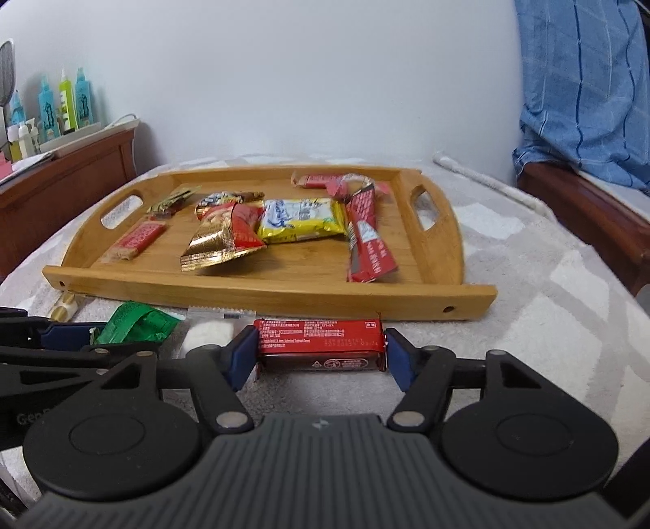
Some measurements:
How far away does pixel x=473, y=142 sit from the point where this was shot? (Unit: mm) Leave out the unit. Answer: 607
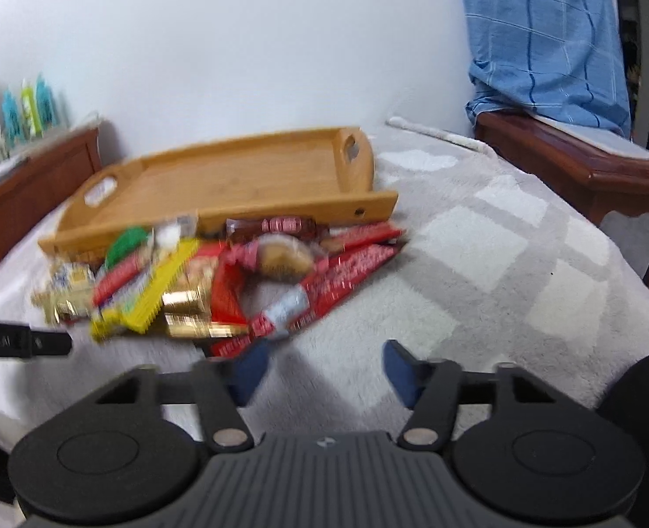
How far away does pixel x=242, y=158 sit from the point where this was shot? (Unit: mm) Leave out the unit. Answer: 417
